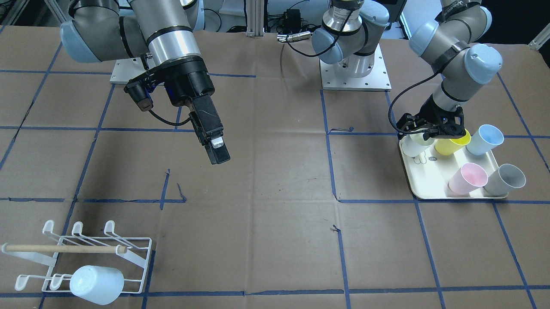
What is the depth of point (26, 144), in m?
0.91
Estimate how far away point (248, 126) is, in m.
0.99
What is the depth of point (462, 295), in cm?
76.0
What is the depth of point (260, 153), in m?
0.94
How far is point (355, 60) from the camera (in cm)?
106.2
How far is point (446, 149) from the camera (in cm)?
92.4
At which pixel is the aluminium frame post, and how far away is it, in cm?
(255, 8), 109.0 cm
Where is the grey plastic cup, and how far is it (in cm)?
(507, 177), 88.1 cm
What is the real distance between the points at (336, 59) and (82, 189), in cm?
83.1
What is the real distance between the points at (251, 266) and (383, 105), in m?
0.70
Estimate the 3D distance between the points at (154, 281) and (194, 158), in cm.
35.4
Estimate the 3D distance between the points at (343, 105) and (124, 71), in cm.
77.9
